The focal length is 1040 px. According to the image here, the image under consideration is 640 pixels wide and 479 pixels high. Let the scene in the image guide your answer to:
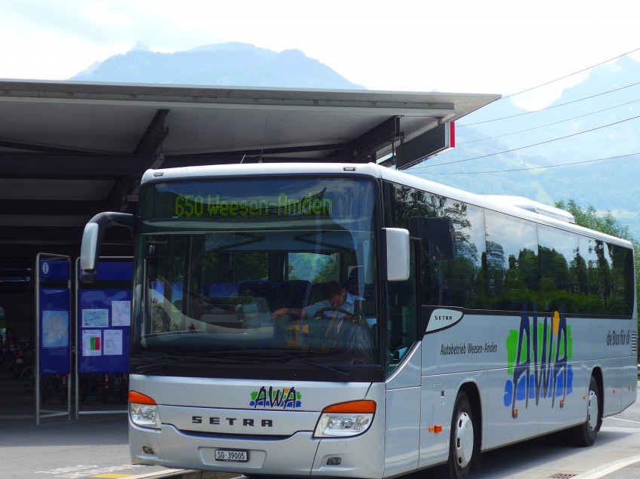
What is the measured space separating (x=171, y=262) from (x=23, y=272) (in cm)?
4102

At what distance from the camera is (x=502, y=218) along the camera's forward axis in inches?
496

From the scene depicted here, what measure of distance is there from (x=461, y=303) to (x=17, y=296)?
55.4 m

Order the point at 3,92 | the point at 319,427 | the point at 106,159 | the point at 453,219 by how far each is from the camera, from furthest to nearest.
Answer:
the point at 106,159, the point at 3,92, the point at 453,219, the point at 319,427

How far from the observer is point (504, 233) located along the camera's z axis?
12549mm

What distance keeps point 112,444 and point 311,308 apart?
237 inches

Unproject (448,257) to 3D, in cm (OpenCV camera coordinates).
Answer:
(126, 18, 1016)

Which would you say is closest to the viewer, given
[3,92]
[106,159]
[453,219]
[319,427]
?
[319,427]

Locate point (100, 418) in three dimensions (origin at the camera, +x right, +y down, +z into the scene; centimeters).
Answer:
(-398, 324, 1890)

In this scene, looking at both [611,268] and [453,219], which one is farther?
[611,268]

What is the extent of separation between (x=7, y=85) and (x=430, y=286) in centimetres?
778

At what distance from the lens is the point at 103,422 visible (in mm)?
17914

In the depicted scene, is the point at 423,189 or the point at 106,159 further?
the point at 106,159

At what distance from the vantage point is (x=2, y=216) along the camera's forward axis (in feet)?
92.0

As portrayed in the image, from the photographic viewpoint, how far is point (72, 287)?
25.6 m

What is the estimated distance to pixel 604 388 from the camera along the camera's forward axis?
1643 cm

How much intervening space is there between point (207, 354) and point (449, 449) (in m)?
2.83

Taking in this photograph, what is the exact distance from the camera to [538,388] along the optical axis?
43.9 ft

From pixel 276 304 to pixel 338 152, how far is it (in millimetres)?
12547

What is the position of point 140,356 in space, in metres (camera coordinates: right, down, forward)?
(-1.66, 1.08, 9.62)

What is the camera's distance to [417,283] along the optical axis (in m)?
9.91

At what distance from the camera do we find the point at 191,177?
974 cm

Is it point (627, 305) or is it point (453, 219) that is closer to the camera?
point (453, 219)
